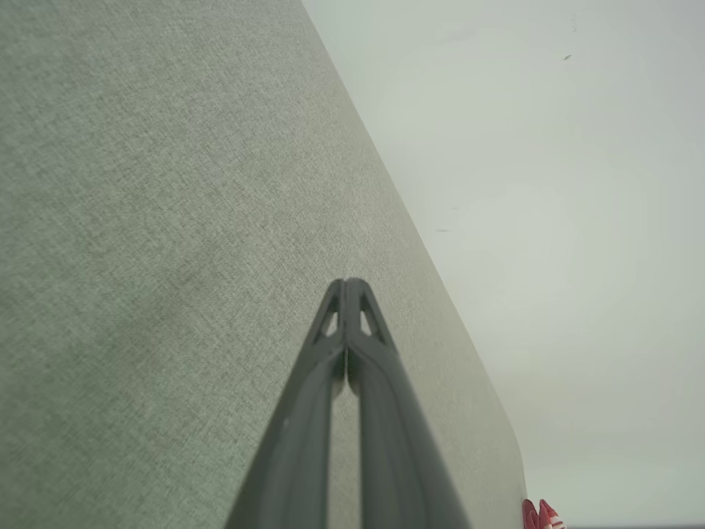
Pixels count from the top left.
In terms of distance to the camera, between the spot at (41, 370) and the spot at (231, 469) the larger belongs to the spot at (231, 469).
The actual distance between the spot at (471, 229) and the spot at (247, 331) is close to 53.7 cm.
The spot at (125, 44) lies at roughly 17.3 cm from the camera.
In this image, the depth of the spot at (471, 229) is roughly 64.0 cm.
